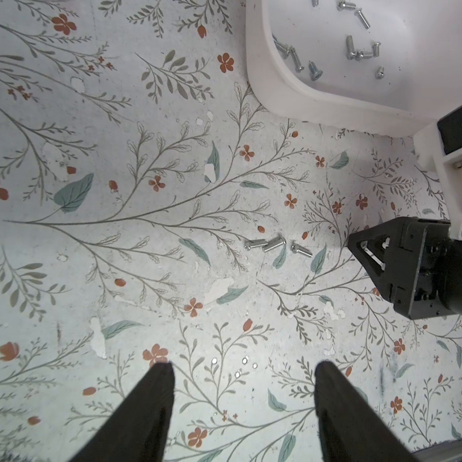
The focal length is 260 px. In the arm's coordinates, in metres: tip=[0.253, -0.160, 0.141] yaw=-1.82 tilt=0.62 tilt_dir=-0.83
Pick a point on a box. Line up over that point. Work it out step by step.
Box: pixel (356, 52)
Going straight down, the gripper lands at: (191, 298)
Error right in the picture: about 0.176 m
Error up in the picture: about 0.241 m
Picture right, in the arm's axes = (cos(yaw), sin(yaw)) = (cos(-1.82), sin(-1.82)) = (-0.247, -0.969)
Picture up, in the arm's axes = (-sin(yaw), cos(yaw)) = (0.969, -0.247)
Move = error right * picture right + error up * picture up = 0.176 * (-0.247, -0.969) + 0.241 * (0.969, -0.247) = (0.190, -0.230) m
Target = tip + move = (0.253, -0.160) + (0.190, -0.230) = (0.443, -0.390) m
Distance to move = sqrt(0.190^2 + (-0.230)^2) = 0.298 m
Lined up before the move (within 0.02 m)? 0.298 >= 0.02, so no
